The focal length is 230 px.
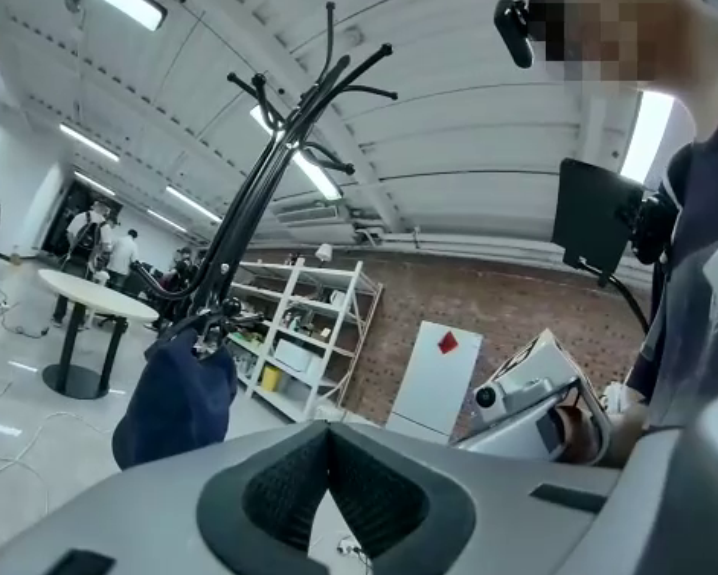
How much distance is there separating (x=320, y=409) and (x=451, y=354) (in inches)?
54.78

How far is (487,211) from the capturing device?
2346 millimetres

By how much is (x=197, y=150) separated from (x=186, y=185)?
1498 millimetres

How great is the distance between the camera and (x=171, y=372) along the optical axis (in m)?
0.173

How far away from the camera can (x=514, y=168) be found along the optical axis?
1.740 meters

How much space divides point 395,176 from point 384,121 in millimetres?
656

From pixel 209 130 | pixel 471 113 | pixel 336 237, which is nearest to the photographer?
pixel 471 113

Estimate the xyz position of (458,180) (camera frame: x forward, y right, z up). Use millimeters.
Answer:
(2124, 979, 1043)

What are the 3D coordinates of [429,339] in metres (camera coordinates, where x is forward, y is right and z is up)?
(1.894, 0.597, -0.429)

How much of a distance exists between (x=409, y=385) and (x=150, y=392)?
6.250ft

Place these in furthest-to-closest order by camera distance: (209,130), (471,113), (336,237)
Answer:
(336,237)
(209,130)
(471,113)

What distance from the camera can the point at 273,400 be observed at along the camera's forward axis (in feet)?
7.833

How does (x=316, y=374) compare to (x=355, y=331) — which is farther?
(x=355, y=331)

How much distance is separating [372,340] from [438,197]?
1802mm

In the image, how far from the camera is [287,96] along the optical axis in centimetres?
163.3

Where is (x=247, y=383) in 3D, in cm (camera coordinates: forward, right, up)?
(262.1, -144.4, -126.1)

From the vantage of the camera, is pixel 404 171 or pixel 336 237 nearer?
pixel 404 171

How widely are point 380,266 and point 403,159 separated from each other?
4.563ft

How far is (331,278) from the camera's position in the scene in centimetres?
280.4

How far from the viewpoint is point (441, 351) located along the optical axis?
1814 millimetres

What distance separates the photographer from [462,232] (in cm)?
284.0

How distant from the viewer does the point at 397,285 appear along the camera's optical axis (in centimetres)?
289.6
